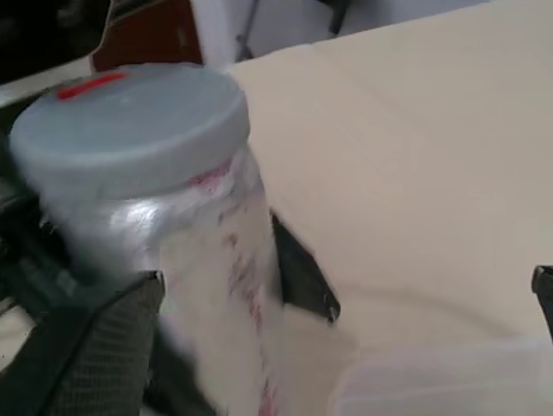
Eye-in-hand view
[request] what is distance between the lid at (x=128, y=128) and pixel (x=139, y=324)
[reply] 4.7 centimeters
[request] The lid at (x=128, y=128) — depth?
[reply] 12.0 centimeters
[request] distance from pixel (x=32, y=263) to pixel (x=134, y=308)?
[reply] 7.0 centimeters
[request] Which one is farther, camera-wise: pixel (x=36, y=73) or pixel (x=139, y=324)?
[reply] pixel (x=36, y=73)
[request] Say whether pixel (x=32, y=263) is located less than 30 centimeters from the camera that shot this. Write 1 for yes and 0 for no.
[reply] 1
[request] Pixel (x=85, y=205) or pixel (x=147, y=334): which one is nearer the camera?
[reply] pixel (x=147, y=334)
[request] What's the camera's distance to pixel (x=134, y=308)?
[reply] 8.8 centimeters
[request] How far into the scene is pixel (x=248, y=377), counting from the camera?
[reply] 14.6 centimeters
